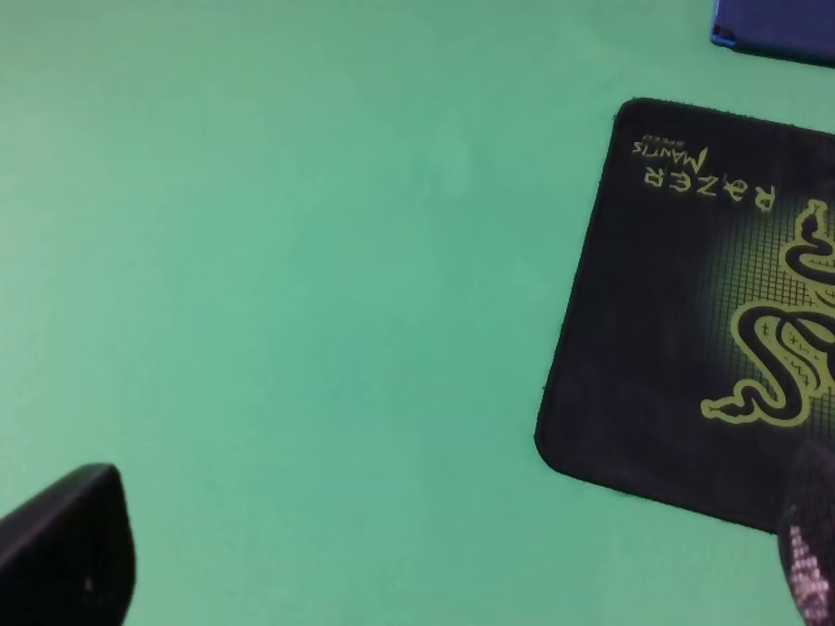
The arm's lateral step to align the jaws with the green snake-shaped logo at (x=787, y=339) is 178 millimetres right.
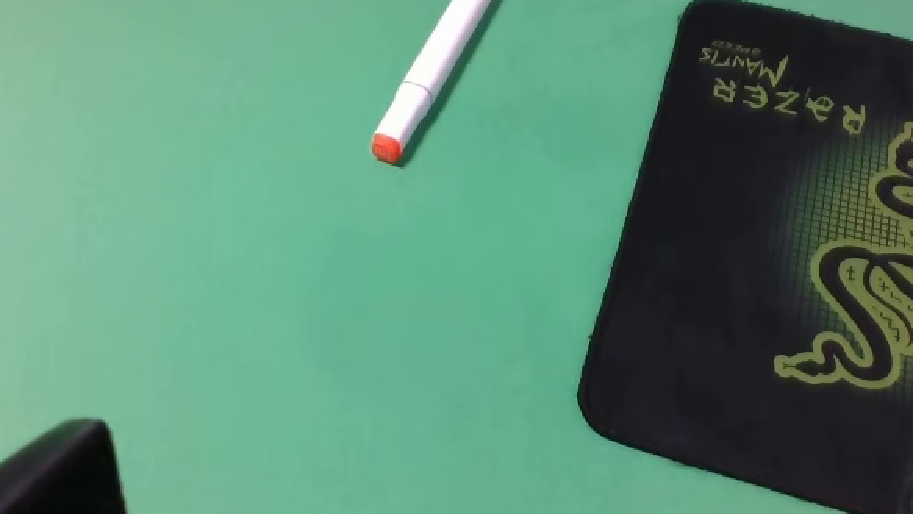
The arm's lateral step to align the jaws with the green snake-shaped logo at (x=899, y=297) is 175 millimetres right.
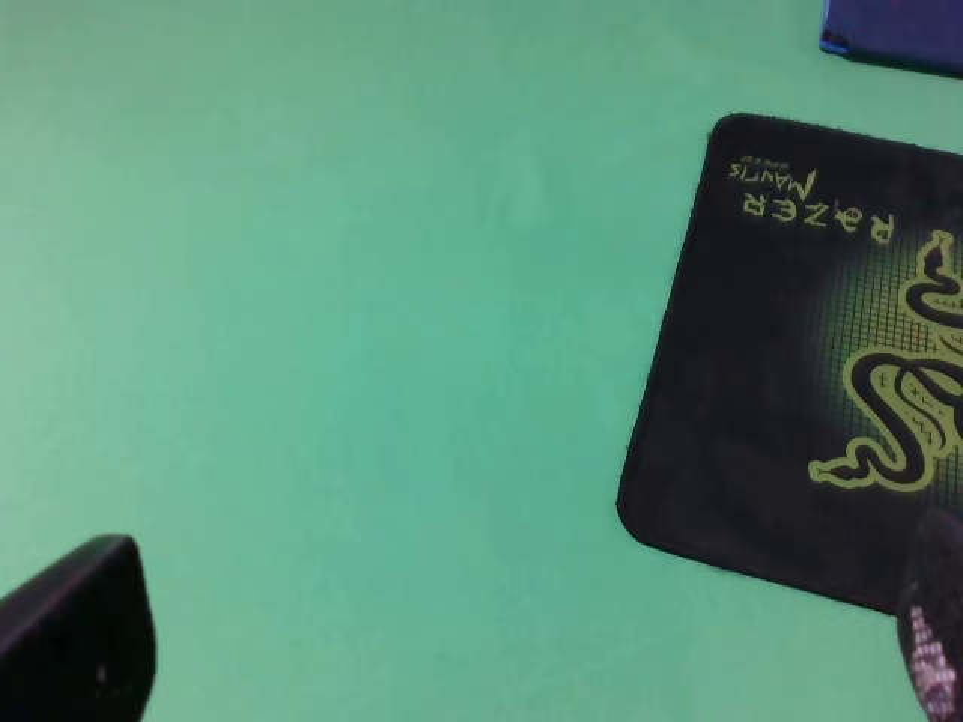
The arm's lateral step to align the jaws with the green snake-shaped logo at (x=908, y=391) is 178 millimetres right.
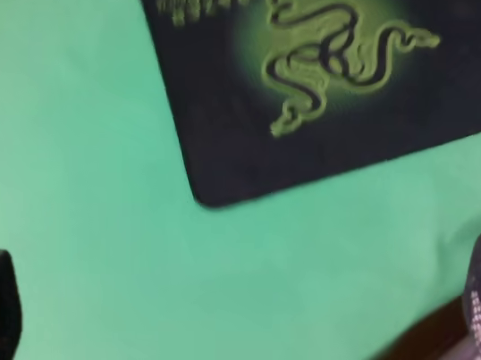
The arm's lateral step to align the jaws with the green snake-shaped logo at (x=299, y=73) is 63 millimetres right.
